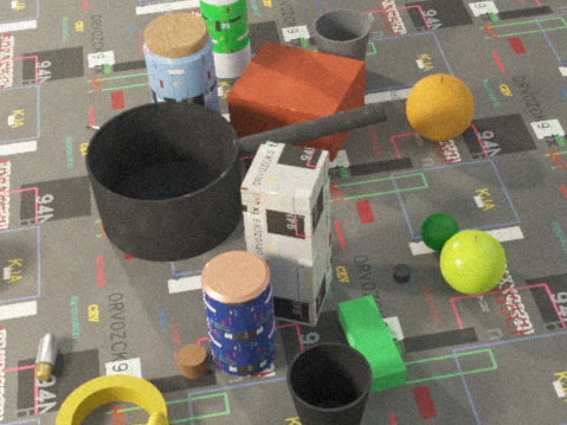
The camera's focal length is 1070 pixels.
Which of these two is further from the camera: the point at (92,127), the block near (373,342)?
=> point at (92,127)
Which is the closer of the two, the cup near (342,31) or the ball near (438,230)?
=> ball
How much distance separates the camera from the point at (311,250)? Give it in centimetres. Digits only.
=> 103.6
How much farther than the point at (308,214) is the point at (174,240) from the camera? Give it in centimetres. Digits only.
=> 16.9
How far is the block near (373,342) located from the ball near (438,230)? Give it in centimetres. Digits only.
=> 16.1
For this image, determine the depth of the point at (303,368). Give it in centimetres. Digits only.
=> 100.7
